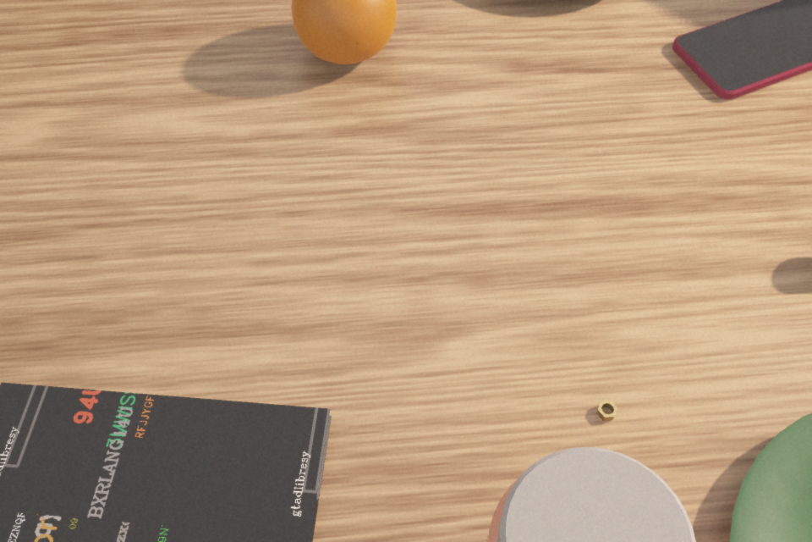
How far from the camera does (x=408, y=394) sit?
0.474m

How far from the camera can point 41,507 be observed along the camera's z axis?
427 mm

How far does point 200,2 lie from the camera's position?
0.671 meters

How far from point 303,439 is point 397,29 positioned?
34.9 centimetres

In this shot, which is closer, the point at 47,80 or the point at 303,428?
the point at 303,428

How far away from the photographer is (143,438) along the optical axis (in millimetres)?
448

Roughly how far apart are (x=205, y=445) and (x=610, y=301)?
0.251 metres

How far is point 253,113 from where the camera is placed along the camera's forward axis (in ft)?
1.970

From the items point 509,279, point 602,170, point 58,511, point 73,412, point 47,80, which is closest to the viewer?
point 58,511

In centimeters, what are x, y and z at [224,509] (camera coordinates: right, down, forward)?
(-9.3, 12.2, 42.6)

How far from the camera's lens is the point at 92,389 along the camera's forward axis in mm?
465

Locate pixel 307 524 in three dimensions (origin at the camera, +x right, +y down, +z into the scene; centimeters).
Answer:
(-5.0, 12.8, 42.2)

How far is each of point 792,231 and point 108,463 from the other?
43.6 centimetres

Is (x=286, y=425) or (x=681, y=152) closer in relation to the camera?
(x=286, y=425)

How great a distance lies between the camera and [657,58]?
632mm

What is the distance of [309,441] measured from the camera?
447 millimetres

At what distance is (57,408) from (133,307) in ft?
0.252
